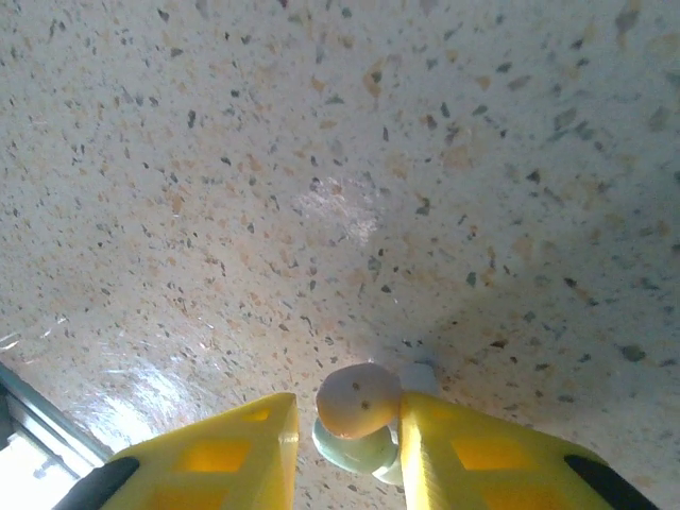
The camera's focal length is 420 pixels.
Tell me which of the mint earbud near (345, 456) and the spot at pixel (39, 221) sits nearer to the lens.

The mint earbud near (345, 456).

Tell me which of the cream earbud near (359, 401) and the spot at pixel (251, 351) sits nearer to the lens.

The cream earbud near (359, 401).

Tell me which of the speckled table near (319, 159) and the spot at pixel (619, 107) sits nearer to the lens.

The spot at pixel (619, 107).

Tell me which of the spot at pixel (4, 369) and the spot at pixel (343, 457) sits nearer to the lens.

The spot at pixel (343, 457).

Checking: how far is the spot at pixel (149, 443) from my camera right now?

About 6.8 cm.

